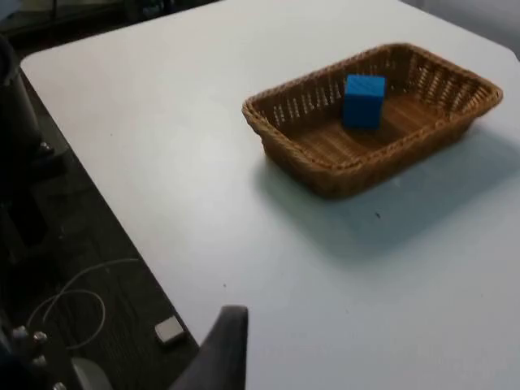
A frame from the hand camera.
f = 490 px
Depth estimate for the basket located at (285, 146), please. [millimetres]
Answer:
554
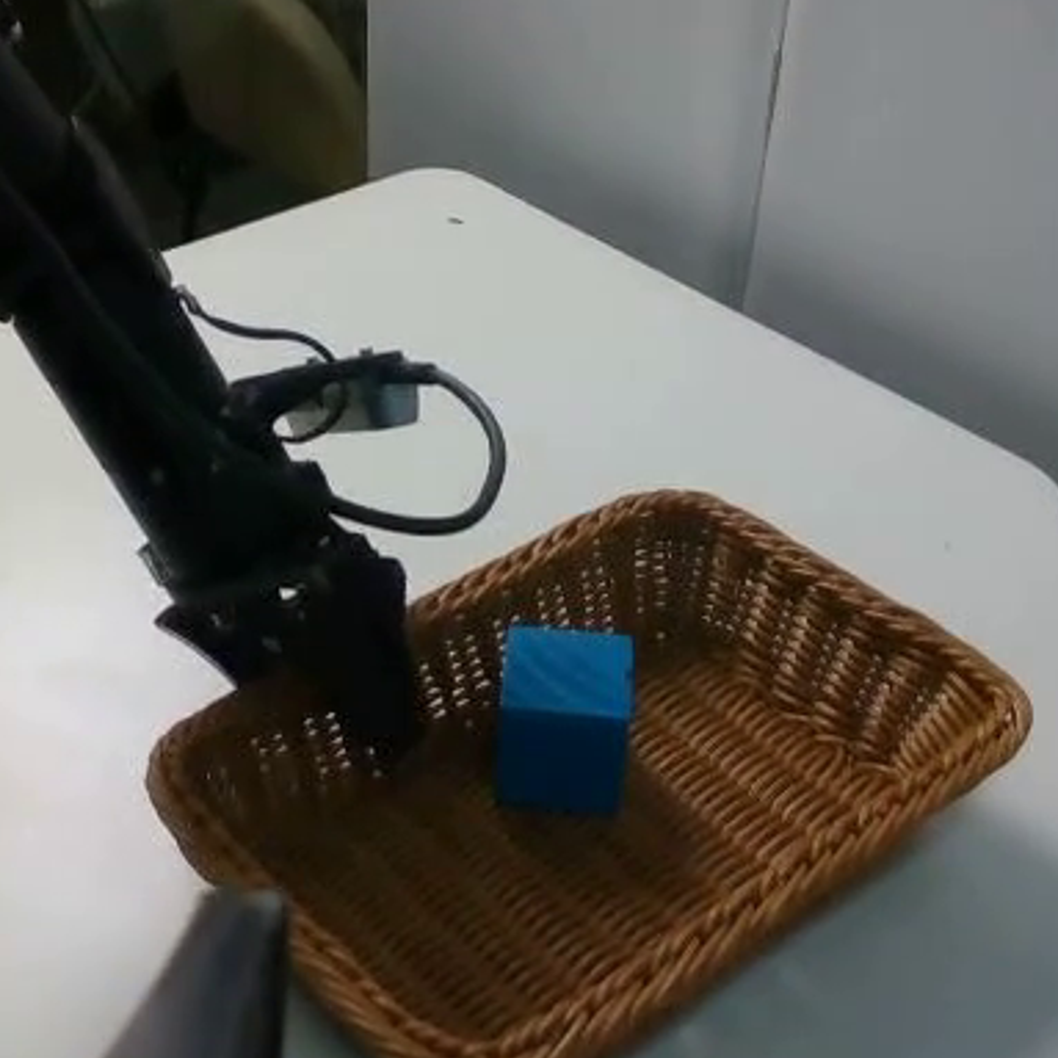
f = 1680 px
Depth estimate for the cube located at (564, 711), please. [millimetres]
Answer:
629
